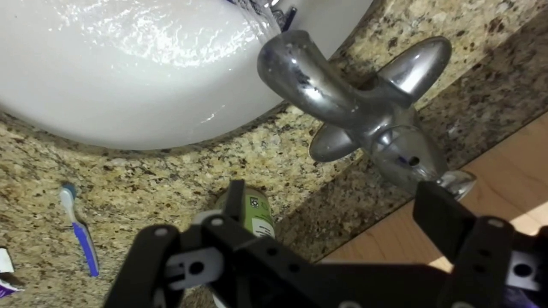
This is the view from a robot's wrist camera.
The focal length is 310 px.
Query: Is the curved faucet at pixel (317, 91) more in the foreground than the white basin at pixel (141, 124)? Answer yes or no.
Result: Yes.
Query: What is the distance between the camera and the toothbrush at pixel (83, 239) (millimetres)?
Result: Around 371 mm.
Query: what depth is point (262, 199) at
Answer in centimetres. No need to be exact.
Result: Around 35 cm.
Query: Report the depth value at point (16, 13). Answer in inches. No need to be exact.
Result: Around 11 in.
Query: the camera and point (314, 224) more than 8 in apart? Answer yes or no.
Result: Yes.
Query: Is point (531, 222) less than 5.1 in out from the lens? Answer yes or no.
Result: No.
